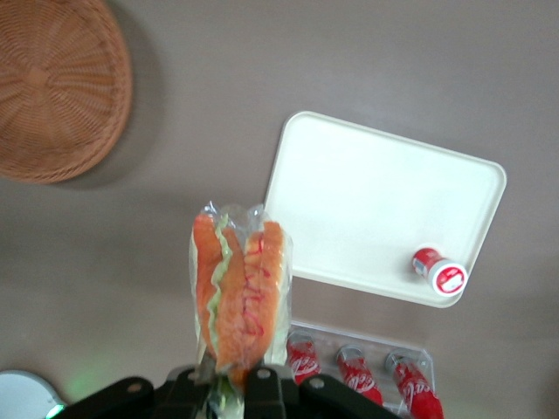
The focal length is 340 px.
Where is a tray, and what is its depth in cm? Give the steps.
Pixel: (376, 209)
Edge pixels: (268, 184), (482, 243)
Span in pixels = sqrt((482 - 268)^2 + (243 - 184)^2) = 222 px
Actual span ≈ 38.5 cm
Depth = focal length * actual span / span in pixels = 340 * 38.5 / 222 = 59.0 cm
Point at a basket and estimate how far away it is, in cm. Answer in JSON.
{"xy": [52, 86], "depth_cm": 49.2}
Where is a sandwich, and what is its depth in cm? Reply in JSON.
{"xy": [238, 293], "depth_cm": 15.4}
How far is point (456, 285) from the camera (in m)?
0.52
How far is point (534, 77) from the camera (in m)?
0.53
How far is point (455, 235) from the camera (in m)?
0.58
